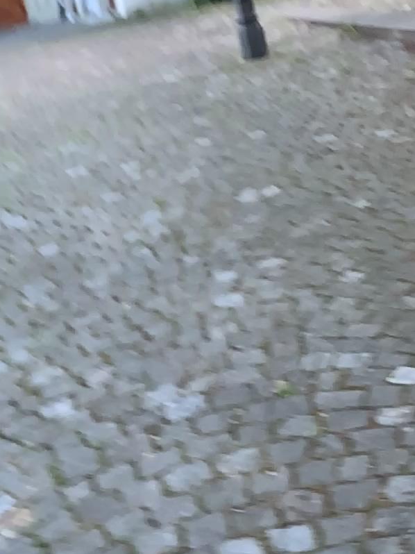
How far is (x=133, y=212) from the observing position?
14.8 ft

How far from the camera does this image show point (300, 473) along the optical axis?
248 centimetres

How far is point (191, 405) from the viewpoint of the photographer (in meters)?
2.88

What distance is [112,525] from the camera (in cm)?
244

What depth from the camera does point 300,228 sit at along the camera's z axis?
397 cm

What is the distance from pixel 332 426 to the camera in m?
2.64
